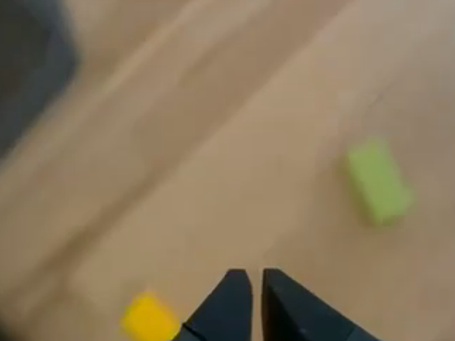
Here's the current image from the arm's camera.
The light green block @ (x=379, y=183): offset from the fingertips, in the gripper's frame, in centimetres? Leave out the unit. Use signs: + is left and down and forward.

(-12.3, 4.3, 24.5)

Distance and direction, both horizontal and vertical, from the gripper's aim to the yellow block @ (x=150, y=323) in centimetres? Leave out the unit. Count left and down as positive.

(5.2, 13.7)

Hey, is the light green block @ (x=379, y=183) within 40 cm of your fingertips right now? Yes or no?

Yes

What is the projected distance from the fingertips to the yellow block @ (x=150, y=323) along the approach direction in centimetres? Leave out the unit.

19.6

